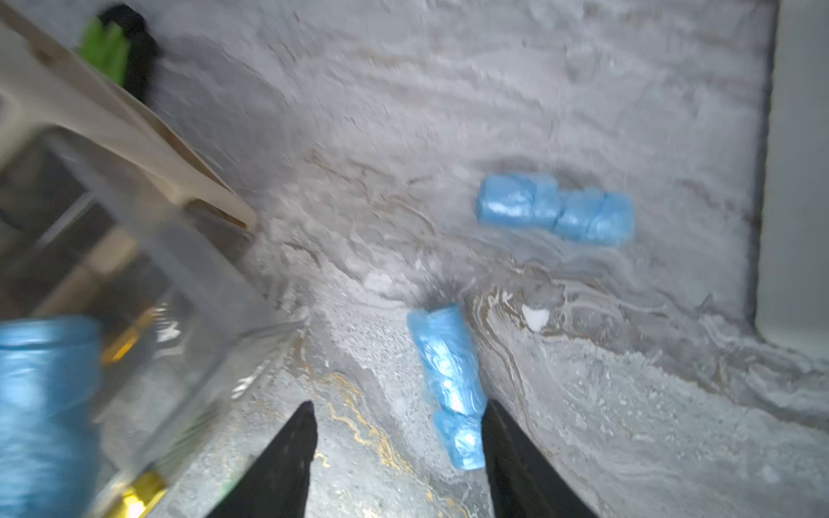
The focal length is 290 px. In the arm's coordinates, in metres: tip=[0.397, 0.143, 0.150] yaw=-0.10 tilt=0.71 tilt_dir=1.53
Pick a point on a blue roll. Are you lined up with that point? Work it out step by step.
Blue roll: at (452, 385)
Spot straight below the gripper: (411, 367)
Gap right in the image ≈ 0.028 m
Gap up in the image ≈ -0.007 m
Image right, in the arm's axes = (cos(yaw), sin(yaw)) = (cos(-0.10), sin(-0.10)) = (0.995, -0.100)
Image up, in the arm's axes = (-sin(yaw), cos(yaw)) = (0.100, 0.995)
Move = gap right × image right + gap up × image up = 0.028 × (0.995, -0.100) + (-0.007) × (0.100, 0.995) = (0.027, -0.010) m
Target = tip + move = (0.397, 0.143) + (0.027, -0.010) = (0.424, 0.133) m
Length of the move = √(0.027² + (-0.010)²) = 0.029 m
Lined up (within 0.02 m)? 0.029 ≥ 0.02, so no
